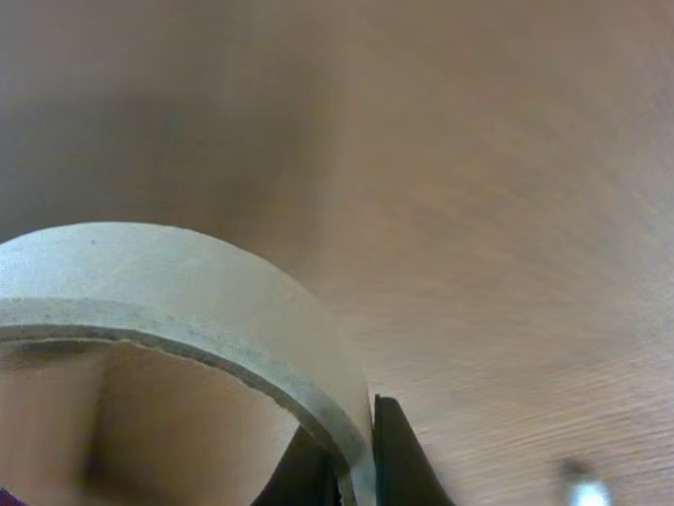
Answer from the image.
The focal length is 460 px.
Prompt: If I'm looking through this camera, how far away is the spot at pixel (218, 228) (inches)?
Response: I'd say 8 inches.

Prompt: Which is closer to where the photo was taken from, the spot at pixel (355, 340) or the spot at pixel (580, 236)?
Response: I'd say the spot at pixel (580, 236).

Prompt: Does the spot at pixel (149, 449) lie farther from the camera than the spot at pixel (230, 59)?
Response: yep

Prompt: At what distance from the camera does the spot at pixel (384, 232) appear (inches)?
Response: Approximately 7 inches.

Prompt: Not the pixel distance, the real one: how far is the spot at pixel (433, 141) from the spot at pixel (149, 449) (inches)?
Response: ~9 inches

